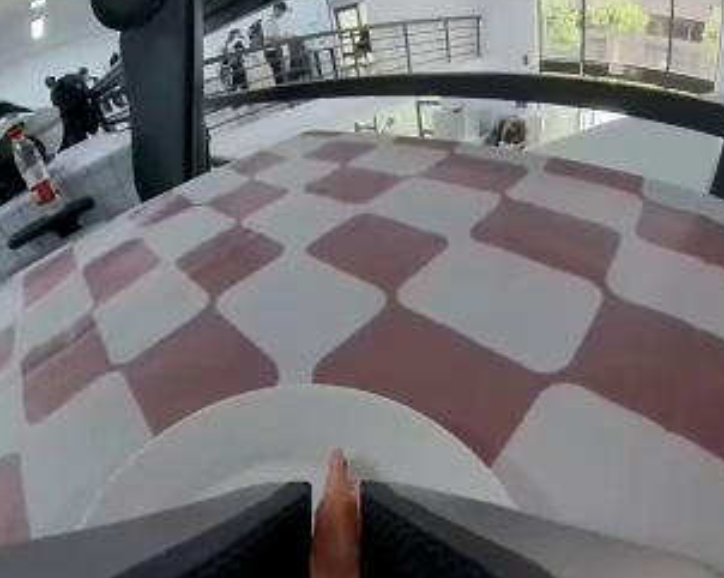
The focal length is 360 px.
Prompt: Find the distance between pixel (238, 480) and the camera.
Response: 11.7 centimetres.

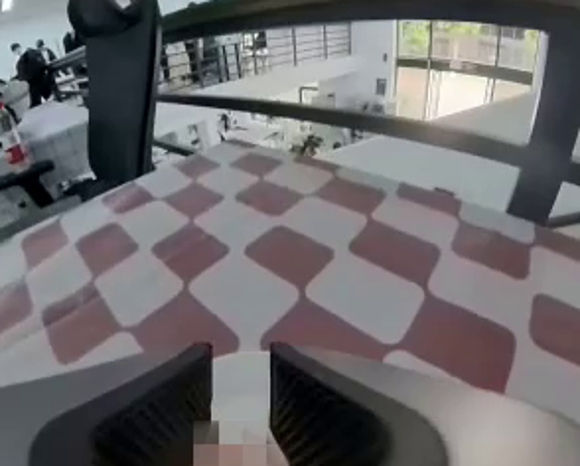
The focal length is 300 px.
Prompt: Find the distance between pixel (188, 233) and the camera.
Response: 33.6 centimetres.

